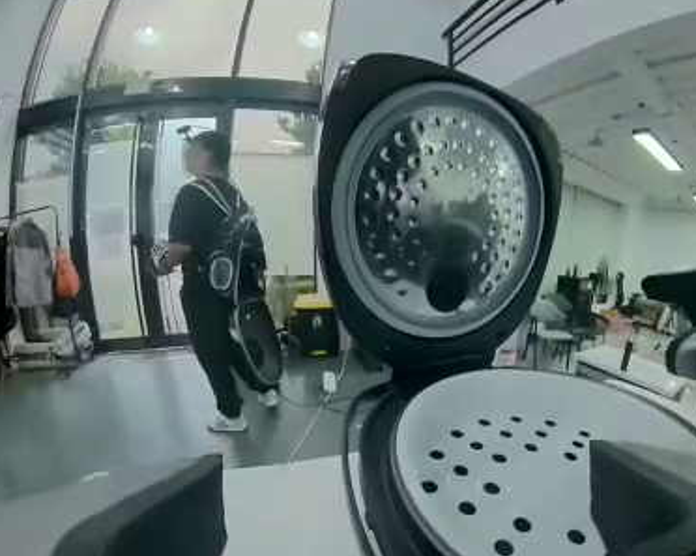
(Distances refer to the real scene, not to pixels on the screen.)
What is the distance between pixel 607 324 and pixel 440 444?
4.226 metres

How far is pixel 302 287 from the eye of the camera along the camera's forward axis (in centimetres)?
311.2

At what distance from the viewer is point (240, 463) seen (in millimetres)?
1333

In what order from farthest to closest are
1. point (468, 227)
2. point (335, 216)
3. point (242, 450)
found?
point (242, 450)
point (468, 227)
point (335, 216)

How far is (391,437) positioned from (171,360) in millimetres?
3074

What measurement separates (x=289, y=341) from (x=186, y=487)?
9.020ft

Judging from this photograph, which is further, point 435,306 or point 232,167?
point 232,167

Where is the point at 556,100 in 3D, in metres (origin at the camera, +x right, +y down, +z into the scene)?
(1.871, -1.797, 2.040)

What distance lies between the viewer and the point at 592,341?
112.54 inches

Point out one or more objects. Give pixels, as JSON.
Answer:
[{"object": "steamer tray", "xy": [511, 482]}]

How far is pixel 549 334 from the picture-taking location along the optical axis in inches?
109.53

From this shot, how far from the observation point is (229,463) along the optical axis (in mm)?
1328

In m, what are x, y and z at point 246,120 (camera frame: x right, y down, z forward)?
(-1.094, -1.620, 2.812)

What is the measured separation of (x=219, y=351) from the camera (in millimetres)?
1531

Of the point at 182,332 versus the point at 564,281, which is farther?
the point at 564,281

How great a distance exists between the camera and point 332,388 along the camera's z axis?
6.678 feet

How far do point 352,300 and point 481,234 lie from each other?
0.472 ft

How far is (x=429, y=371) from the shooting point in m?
0.249
